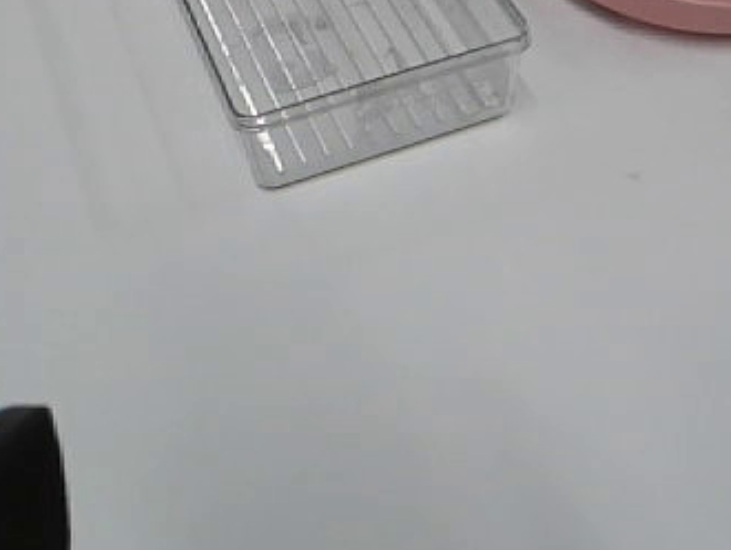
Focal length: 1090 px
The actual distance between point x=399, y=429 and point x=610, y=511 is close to 0.079 m.
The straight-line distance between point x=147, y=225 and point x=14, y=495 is 0.365 m.
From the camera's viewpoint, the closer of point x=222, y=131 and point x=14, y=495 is point x=14, y=495.
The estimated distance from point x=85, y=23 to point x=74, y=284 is 0.162 m.
